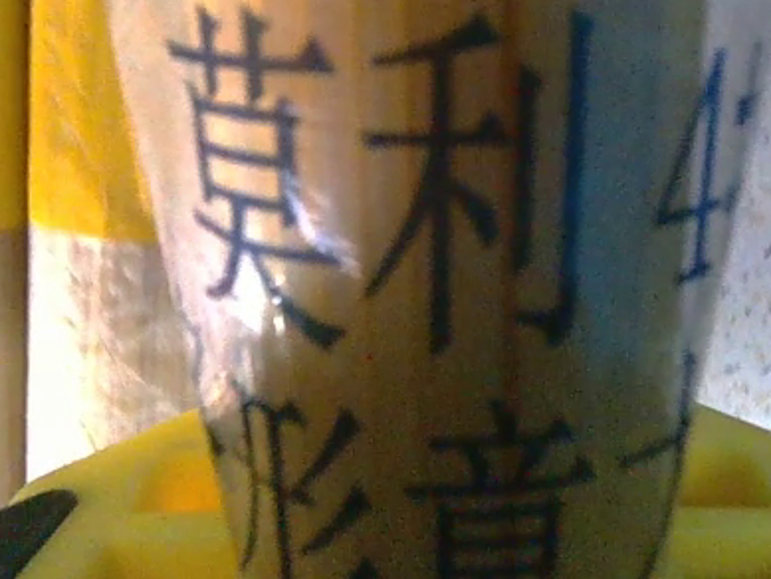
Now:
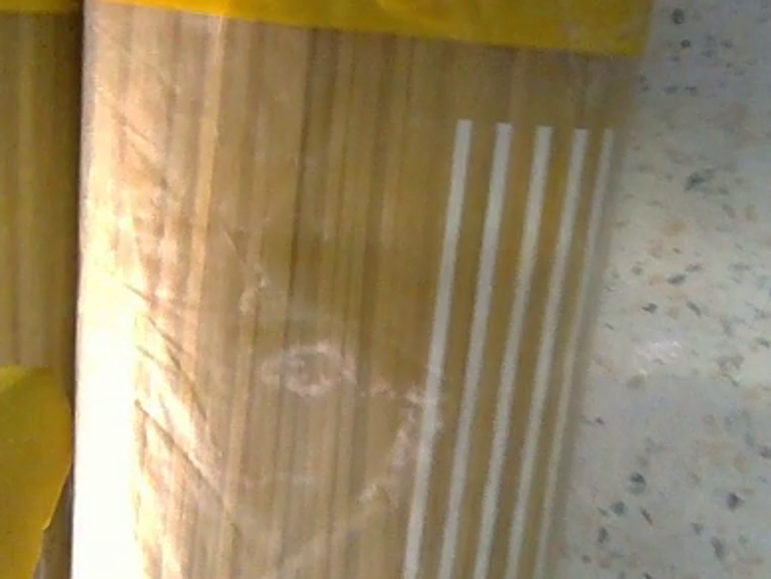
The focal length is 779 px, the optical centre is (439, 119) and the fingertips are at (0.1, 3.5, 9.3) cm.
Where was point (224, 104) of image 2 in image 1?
[101, 286]
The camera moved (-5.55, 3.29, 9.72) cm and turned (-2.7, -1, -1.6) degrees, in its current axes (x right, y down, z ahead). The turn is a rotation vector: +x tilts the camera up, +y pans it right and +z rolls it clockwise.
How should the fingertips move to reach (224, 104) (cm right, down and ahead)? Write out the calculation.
In image 1: (101, 286)
Lens distortion: small
Without the rotation = (101, 286) rotated by (2.7, 1, 1.6) degrees = (116, 238)
Parallax in y = 238 − 104 = 134 px
Pixels from centre = 238 − 119 = 119 px
Depth = (focal length × move down − pixels from centre × move ahead) ÷ parallax = (779 × 3.29 − 119 × 9.72) ÷ 134 = (2562.91 − 1156.68) ÷ 134 = 1406.23 ÷ 134 = 10.5 cm
Right of the camera = (x − centre x) × depth ÷ focal length = (224 − 439) × 10.5 ÷ 779 = -2.9 cm
Down from the camera = (y − centre y) × depth ÷ focal length = (104 − 119) × 10.5 ÷ 779 = -0.2 cm
From the fingertips = (right, down, depth) − fingertips = (-2.9, -0.2, 10.5) − (0.1, 3.5, 9.3) = (-3.0, -3.7, 1.2) cm
Would closing now pinch that exact spot? no
